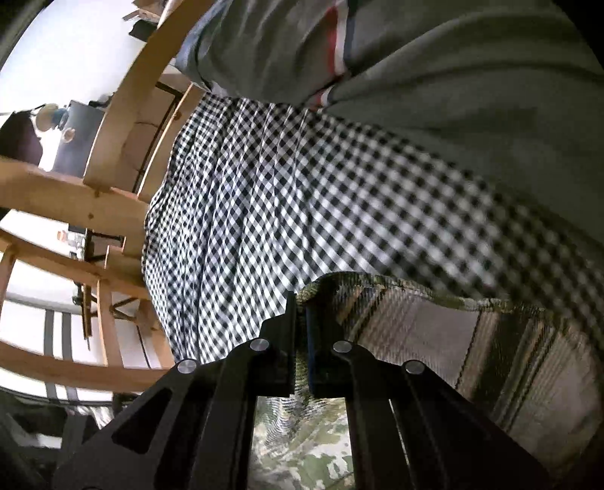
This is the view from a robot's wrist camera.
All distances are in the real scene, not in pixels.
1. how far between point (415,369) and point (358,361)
around 0.02 m
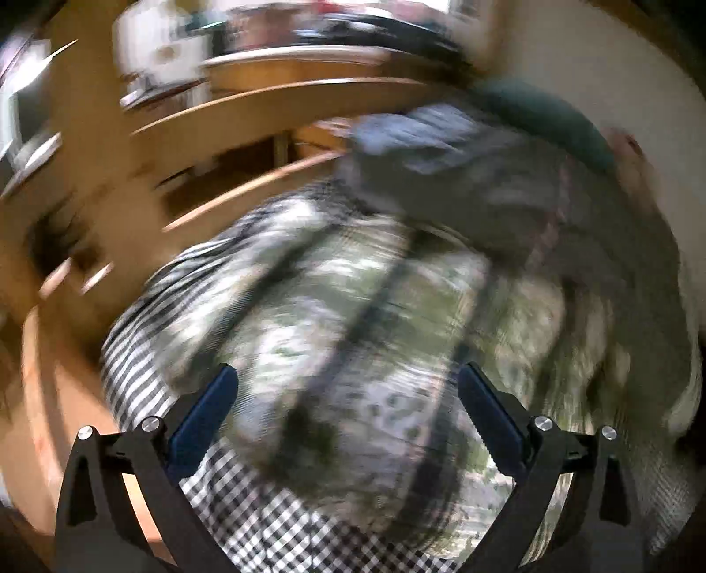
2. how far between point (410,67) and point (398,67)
around 0.04 m
